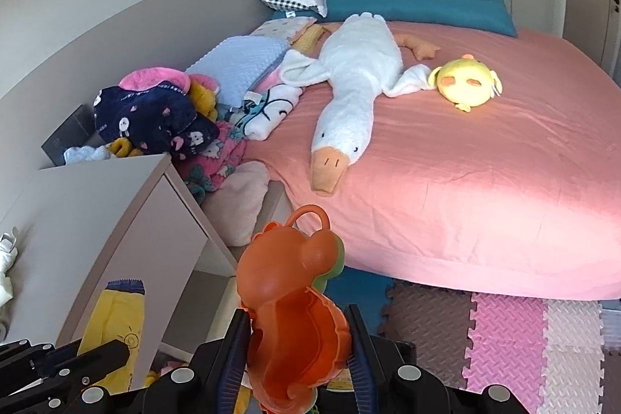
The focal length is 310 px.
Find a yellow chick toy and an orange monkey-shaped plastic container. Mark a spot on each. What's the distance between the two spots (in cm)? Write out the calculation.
Yellow chick toy: at (464, 80), depth ≈ 69.0 cm
Orange monkey-shaped plastic container: at (300, 344), depth ≈ 10.3 cm
Difference in the image plane ≈ 68.0 cm
Depth difference = 69.0 − 10.3 = 58.7 cm
Total distance = √(difference in the image plane² + depth difference²) = √(68.0² + 58.7²) = 89.8 cm
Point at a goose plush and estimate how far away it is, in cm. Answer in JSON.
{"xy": [359, 58], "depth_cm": 76.5}
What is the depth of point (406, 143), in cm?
69.2
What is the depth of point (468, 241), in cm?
69.6
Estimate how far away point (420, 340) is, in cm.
84.3
